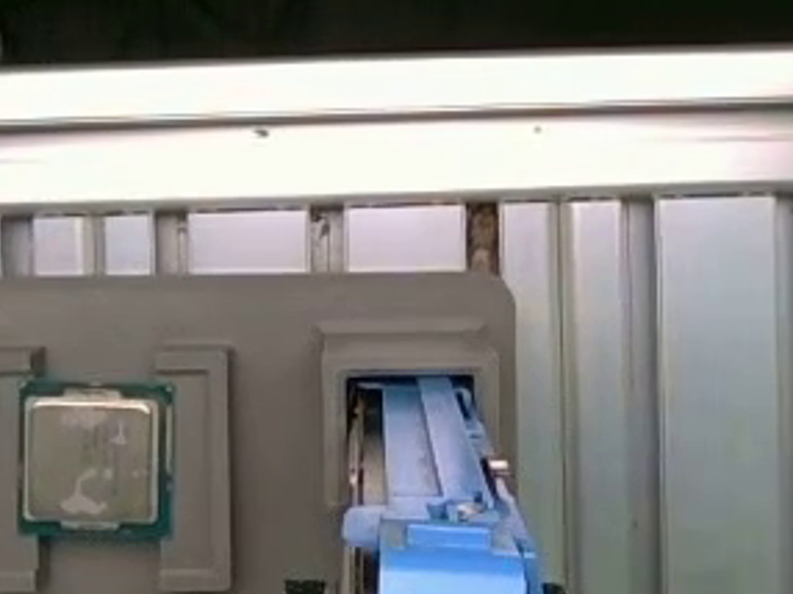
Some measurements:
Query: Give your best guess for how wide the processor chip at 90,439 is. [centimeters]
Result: In reality, the processor chip at 90,439 is 3.5 centimeters wide.
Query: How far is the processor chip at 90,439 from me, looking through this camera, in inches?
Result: In camera coordinates, the processor chip at 90,439 has a depth of 10.4 inches.
